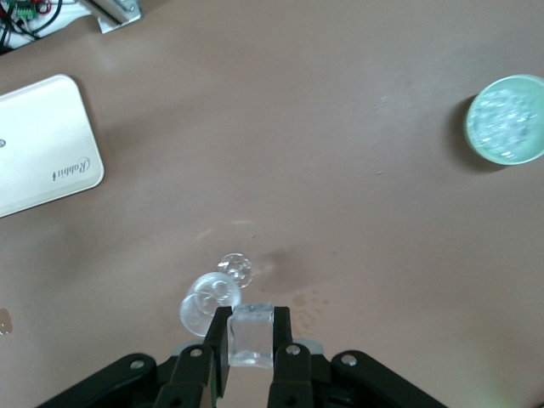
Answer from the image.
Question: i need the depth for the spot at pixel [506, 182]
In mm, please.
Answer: Approx. 560 millimeters

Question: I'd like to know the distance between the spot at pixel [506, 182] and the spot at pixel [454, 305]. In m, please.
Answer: Approx. 0.235 meters

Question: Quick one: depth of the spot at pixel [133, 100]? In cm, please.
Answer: Approx. 61.9 centimeters

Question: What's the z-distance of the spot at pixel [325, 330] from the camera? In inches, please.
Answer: Approx. 24.6 inches

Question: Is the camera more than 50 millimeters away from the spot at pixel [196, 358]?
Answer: Yes

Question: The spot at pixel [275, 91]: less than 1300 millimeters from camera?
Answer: Yes

